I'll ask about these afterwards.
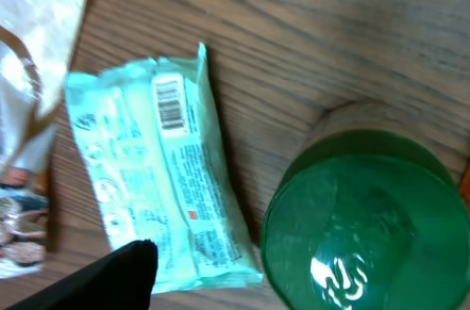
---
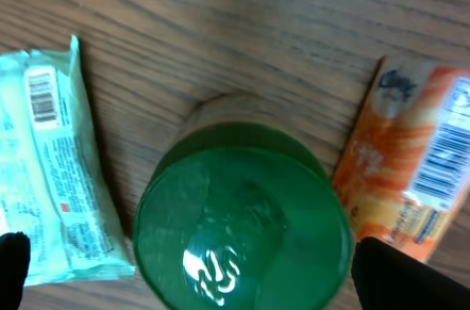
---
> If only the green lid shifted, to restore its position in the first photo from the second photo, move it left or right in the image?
right
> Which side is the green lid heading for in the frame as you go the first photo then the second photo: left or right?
left
